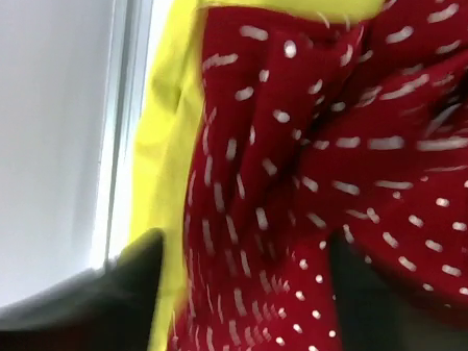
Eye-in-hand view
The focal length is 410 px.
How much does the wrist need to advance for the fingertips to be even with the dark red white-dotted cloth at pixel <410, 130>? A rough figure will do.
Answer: 3 cm
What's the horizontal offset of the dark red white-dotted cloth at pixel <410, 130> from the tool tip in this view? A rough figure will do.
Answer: Right 6 cm
